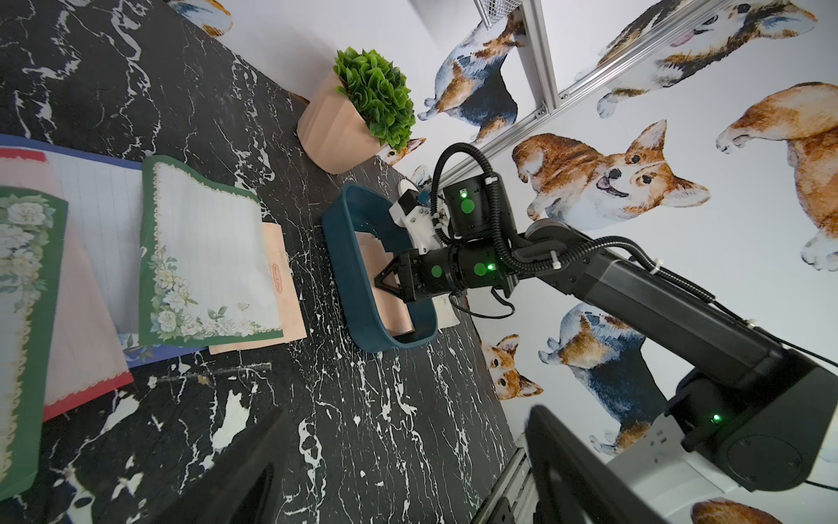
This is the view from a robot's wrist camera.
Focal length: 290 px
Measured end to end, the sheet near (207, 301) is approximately 16.3 centimeters.
